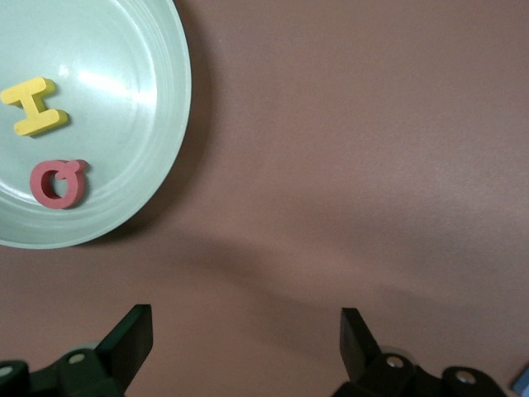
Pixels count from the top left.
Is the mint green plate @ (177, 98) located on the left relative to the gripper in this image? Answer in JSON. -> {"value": true}
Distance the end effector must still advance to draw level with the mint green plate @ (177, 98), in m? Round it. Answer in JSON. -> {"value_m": 0.03}
